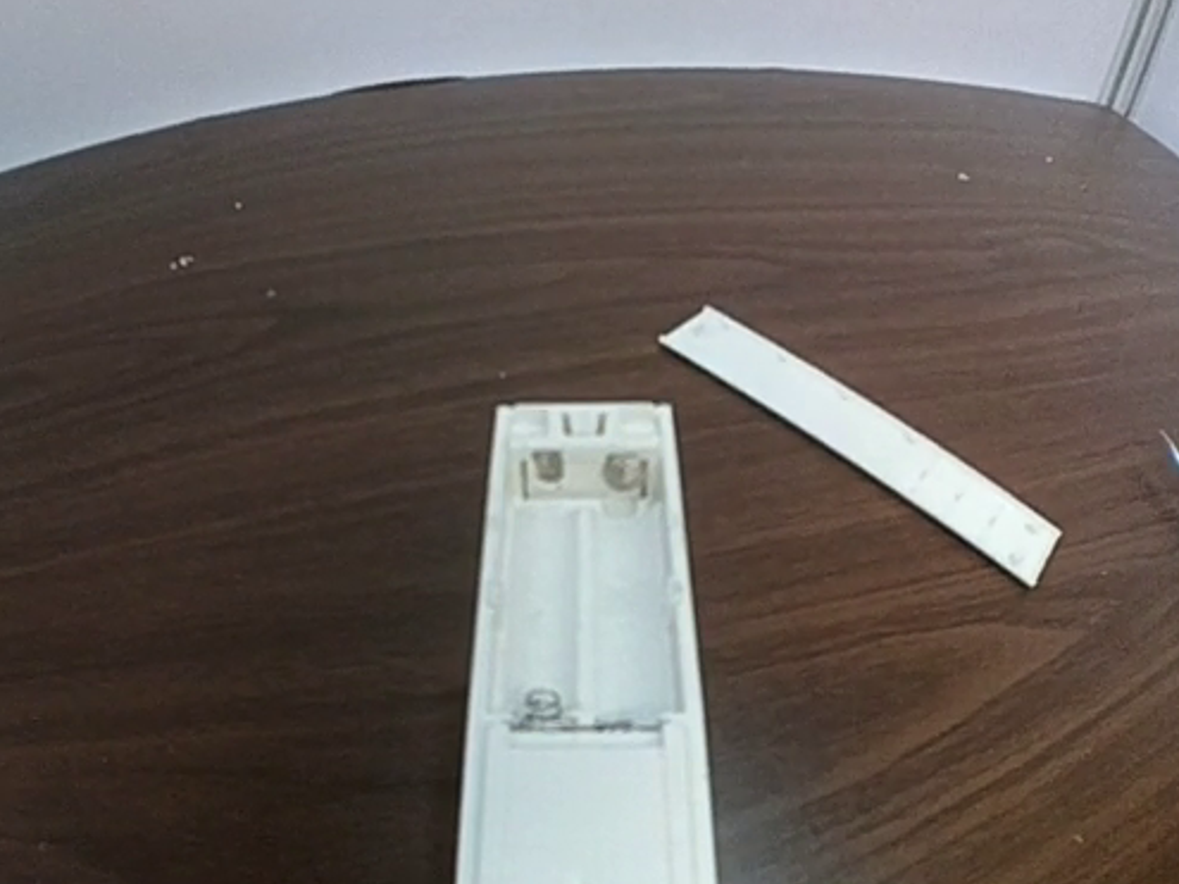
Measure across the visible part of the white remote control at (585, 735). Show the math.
True span ≈ 2.9 cm
Endpoints: (465, 735), (706, 735)
Span in pixels = 706 − 465 = 241 px
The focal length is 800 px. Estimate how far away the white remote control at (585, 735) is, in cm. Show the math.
Distance = focal length × true span ÷ span in pixels = 800 × 2.9 ÷ 241 = 9.6 cm
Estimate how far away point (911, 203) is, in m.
0.368
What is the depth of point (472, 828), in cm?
8.5
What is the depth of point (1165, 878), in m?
0.160
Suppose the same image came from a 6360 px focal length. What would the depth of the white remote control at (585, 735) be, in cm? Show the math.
Distance = focal length × true span ÷ span in pixels = 6360 × 2.9 ÷ 241 = 76.5 cm
